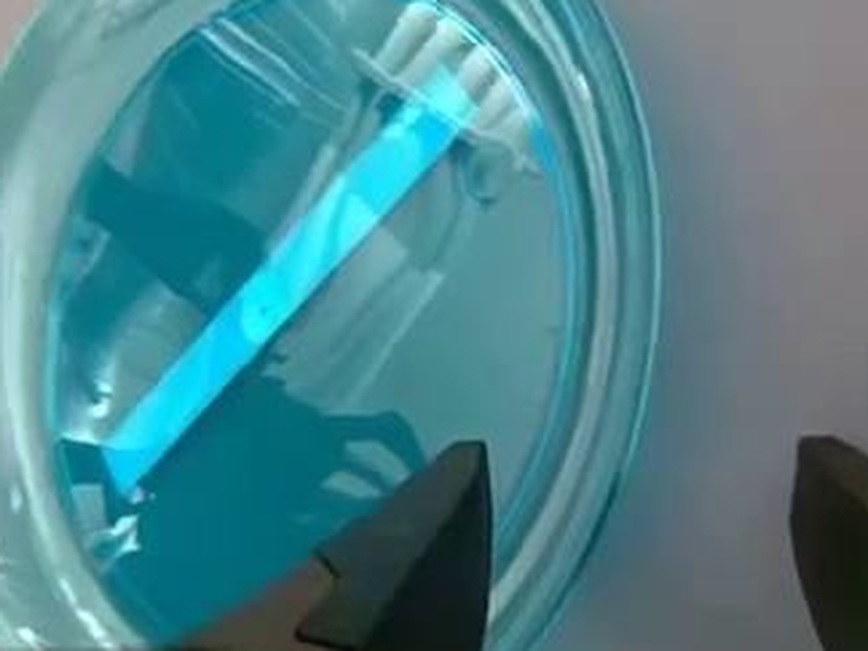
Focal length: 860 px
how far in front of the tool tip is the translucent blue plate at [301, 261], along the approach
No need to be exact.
about 2 in
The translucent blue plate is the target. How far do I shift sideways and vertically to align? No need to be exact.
2 in left / 1 in up
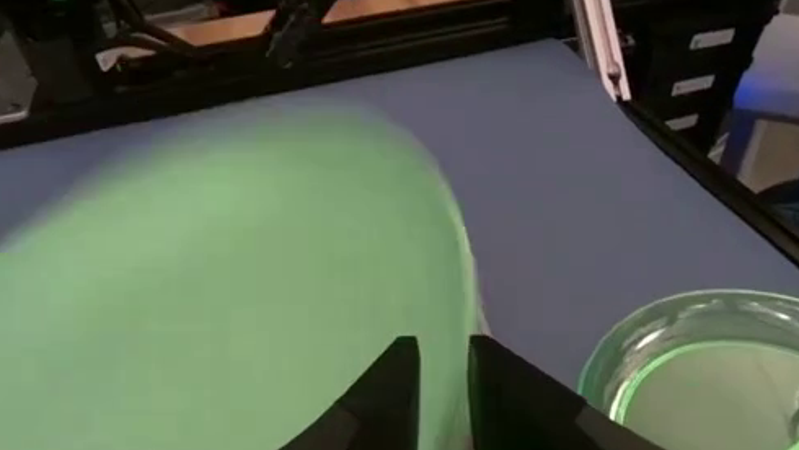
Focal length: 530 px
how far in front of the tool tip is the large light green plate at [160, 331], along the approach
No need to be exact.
about 4 in
